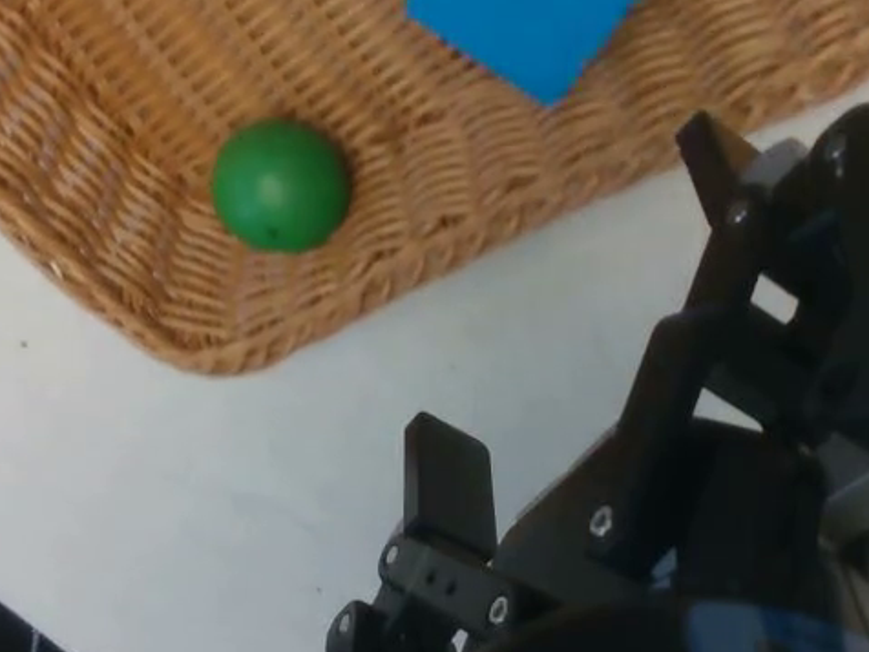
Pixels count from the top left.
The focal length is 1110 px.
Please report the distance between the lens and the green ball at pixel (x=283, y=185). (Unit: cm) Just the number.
34.9
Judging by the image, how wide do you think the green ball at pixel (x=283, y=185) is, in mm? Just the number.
45
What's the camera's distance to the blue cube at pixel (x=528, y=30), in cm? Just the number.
28.6
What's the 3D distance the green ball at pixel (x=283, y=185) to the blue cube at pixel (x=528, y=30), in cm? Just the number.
9.8
